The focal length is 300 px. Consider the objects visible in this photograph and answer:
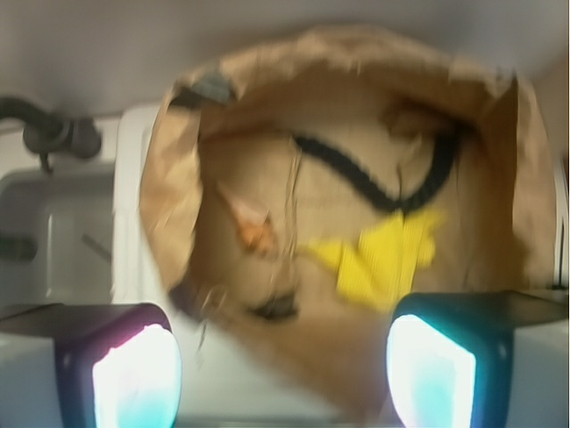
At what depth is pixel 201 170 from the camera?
0.891 ft

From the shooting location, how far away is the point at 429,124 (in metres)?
0.242

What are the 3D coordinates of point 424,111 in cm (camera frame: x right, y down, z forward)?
(12.8, -8.9, 23.9)

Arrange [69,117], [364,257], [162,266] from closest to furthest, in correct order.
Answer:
1. [162,266]
2. [364,257]
3. [69,117]

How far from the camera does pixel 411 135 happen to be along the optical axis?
0.849ft

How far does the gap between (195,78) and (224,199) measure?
0.110m

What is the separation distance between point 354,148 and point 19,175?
1.410 feet

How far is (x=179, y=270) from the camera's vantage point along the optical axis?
154 millimetres

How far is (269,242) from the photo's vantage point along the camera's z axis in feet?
0.789

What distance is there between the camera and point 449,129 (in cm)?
24.4

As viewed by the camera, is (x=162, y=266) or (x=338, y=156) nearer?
(x=162, y=266)

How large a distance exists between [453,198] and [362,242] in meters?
0.098

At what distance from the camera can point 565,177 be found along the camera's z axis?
0.246 meters

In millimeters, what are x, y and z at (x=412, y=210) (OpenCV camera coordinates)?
(119, -6, 244)

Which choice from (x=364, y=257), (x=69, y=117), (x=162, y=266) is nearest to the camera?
(x=162, y=266)

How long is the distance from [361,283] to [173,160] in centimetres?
16.3

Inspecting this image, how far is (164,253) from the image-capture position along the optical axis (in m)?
0.157

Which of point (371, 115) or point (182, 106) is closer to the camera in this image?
point (182, 106)

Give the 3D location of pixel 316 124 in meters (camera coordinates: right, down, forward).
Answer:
(0.042, -0.085, 0.266)

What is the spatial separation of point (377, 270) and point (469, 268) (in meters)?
0.084

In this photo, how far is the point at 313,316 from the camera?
0.248 meters

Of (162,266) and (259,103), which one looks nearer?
(162,266)

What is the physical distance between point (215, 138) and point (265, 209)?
0.080m
